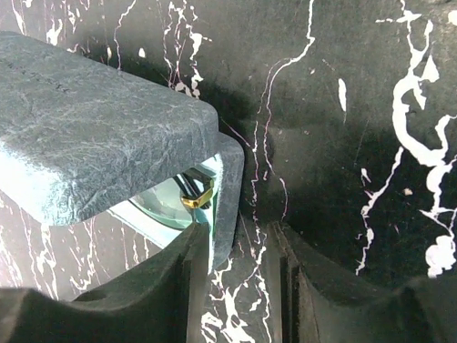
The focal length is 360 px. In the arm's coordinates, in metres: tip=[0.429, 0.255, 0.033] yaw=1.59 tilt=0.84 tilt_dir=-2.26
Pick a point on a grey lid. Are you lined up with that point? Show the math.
Grey lid: pixel (69, 133)
Going straight down, the gripper lands at: (235, 216)
Error right in the image: about -0.010 m
Error up in the image: about 0.046 m
Image right, in the arm's axes = (cos(yaw), sin(yaw)) = (cos(1.59), sin(1.59)) = (-0.019, 1.000)
Image up, in the arm's axes = (-sin(yaw), cos(yaw)) = (-1.000, -0.019)
Move = error right * image right + error up * image up = -0.010 * (-0.019, 1.000) + 0.046 * (-1.000, -0.019) = (-0.046, -0.011) m
New position = tip + move = (0.429, 0.255) + (-0.046, -0.011) = (0.383, 0.244) m
Distance to move = sqrt((-0.046)^2 + (-0.011)^2) = 0.047 m
Lined up (within 0.02 m)? 0.047 >= 0.02, so no
